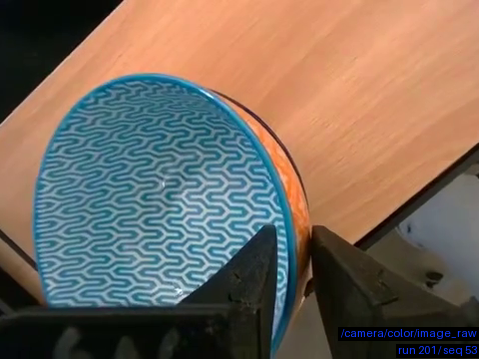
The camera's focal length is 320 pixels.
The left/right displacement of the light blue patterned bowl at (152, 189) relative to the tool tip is 6 cm left.
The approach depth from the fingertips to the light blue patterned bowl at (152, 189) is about 4 cm.
